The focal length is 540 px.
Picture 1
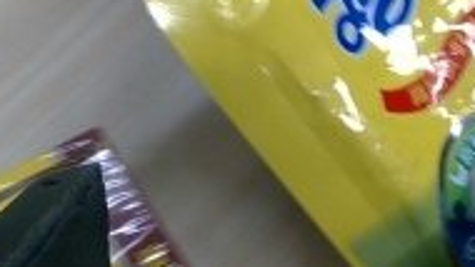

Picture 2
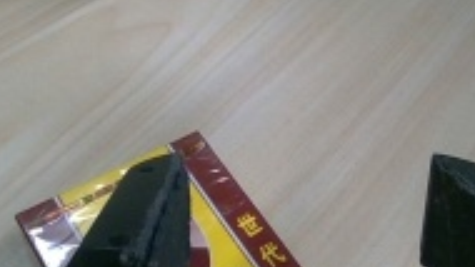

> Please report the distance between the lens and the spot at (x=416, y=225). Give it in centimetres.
About 19.1 centimeters.
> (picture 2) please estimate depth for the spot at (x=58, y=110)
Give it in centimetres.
About 19.4 centimeters.
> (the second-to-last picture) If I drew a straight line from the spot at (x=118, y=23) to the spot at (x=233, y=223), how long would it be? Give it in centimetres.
About 7.4 centimeters.
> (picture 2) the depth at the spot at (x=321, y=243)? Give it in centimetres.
About 18.1 centimeters.
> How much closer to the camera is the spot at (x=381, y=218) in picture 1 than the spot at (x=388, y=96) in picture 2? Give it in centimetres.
12.6 centimeters.
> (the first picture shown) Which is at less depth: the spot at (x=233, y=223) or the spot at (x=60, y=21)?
The spot at (x=233, y=223).
